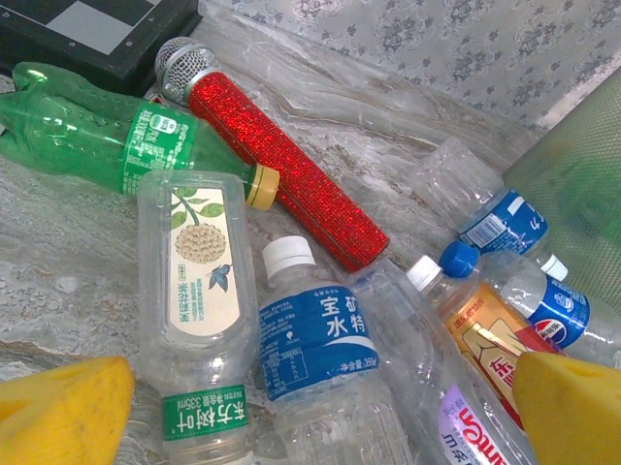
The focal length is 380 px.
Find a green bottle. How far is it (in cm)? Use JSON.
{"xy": [72, 128], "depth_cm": 20.4}
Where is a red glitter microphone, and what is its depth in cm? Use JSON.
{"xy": [190, 81], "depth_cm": 28.1}
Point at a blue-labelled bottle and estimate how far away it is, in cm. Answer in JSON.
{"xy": [328, 392], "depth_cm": 18.2}
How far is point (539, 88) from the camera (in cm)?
56.1
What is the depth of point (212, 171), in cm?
20.9
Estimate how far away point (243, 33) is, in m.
0.404
